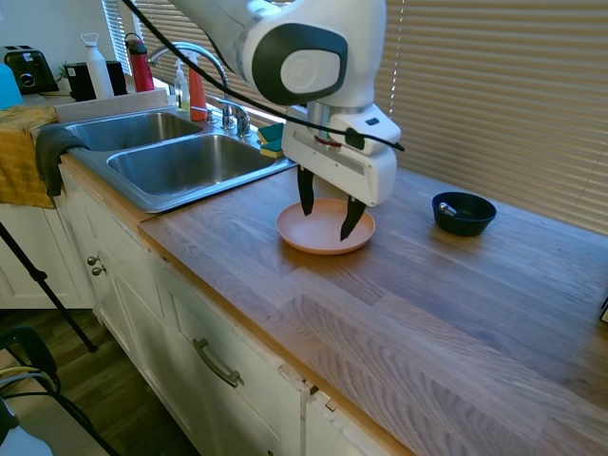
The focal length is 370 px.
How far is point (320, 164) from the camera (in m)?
0.555
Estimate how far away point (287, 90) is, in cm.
39.8
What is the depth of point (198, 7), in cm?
42.4
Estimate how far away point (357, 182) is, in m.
0.515
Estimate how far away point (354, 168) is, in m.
0.509
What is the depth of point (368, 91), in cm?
46.4
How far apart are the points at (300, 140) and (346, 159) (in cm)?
9.1
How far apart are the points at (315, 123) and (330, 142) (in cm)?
3.4
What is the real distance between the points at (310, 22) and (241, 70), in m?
0.094
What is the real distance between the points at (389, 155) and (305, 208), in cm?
20.0
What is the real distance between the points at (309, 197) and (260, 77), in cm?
26.1
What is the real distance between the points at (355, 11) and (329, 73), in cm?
6.9
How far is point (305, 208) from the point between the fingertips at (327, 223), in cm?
4.6
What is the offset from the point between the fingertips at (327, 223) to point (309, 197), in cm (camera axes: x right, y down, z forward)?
-3.0, -4.4, -0.4
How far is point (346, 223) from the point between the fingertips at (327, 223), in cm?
5.8
